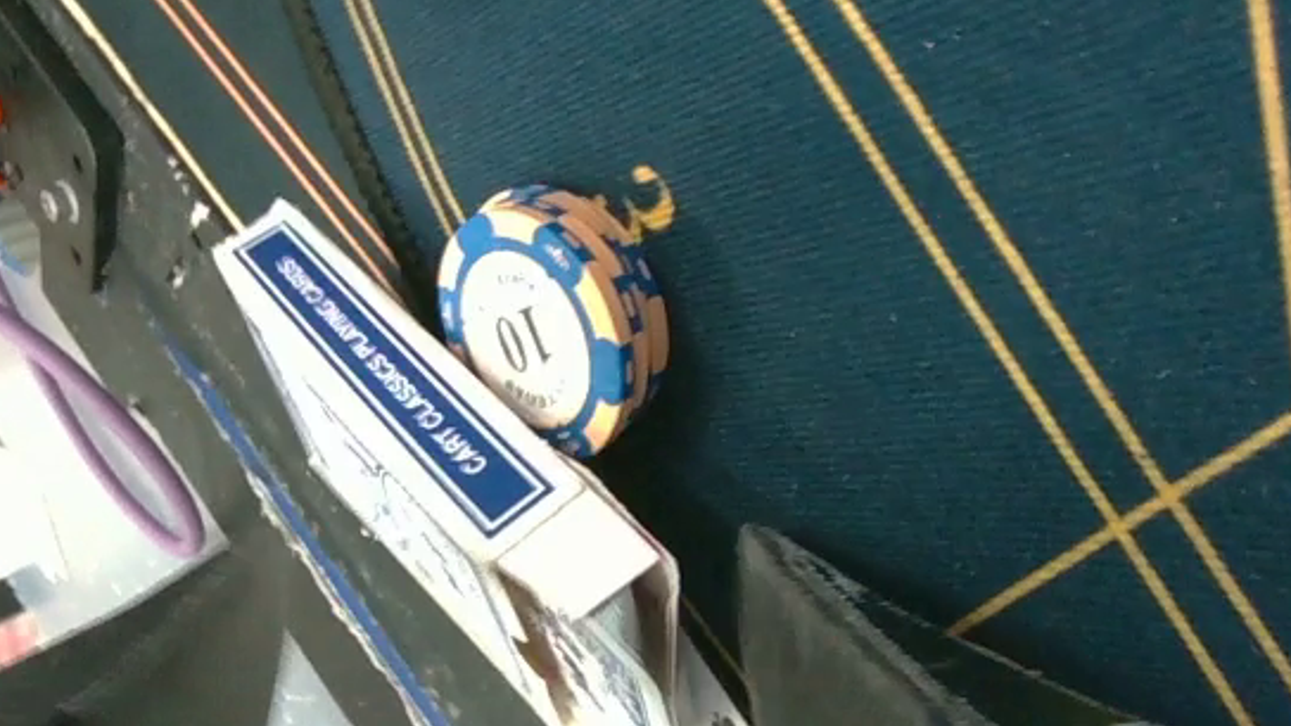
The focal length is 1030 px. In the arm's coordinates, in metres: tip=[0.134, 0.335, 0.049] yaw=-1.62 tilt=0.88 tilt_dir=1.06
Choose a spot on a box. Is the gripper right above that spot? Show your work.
Box: pixel (444, 432)
Going straight down, the gripper lands at: (516, 598)
Gap right in the picture ≈ -0.021 m
Gap up in the picture ≈ 0.017 m
Picture right, in the arm's axes = (cos(yaw), sin(yaw)) = (cos(-1.62), sin(-1.62)) = (-0.049, -0.999)
Picture up, in the arm's axes = (-sin(yaw), cos(yaw)) = (0.999, -0.049)
Move = gap right * picture right + gap up * picture up = -0.021 * (-0.049, -0.999) + 0.017 * (0.999, -0.049) = (0.018, 0.020) m
New position = tip + move = (0.134, 0.335) + (0.018, 0.020) = (0.152, 0.355) m
Distance to move = sqrt(0.018^2 + 0.020^2) = 0.027 m
Lined up (within 0.02 m)? 0.027 >= 0.02, so no
